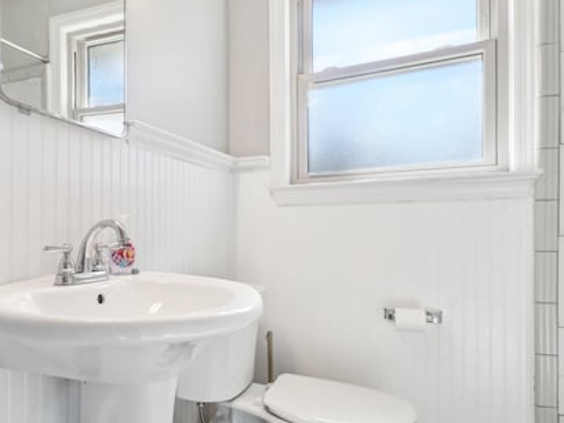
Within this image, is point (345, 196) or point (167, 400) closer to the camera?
point (167, 400)

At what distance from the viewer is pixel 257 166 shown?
1713 mm

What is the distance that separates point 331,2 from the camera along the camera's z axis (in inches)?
71.2

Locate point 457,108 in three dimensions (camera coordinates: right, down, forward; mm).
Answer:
(628, -376, 1621)

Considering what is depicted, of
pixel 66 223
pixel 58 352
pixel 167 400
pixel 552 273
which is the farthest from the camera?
pixel 552 273

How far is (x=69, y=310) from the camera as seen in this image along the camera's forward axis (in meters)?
0.71

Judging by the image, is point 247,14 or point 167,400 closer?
point 167,400

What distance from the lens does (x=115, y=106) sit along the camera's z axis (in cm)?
107

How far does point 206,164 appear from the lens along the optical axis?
5.04 feet

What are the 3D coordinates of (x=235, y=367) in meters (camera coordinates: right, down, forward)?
(-0.15, 0.47, 1.18)

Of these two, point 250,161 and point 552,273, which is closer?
point 552,273

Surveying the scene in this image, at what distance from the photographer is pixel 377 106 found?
67.3 inches

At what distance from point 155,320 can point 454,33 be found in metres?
1.60

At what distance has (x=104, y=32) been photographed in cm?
106

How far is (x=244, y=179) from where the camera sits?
1.75 meters

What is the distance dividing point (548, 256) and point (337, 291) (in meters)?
0.67

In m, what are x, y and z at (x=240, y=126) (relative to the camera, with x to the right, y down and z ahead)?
(-0.20, -0.38, 1.80)

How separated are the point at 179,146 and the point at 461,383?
1260 mm

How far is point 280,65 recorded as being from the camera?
5.71 feet

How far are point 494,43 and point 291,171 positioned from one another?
2.73 ft

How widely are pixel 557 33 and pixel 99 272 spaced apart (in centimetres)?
156

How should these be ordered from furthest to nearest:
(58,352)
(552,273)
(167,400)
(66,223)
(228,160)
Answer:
(228,160), (552,273), (66,223), (167,400), (58,352)

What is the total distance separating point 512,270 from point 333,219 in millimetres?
599
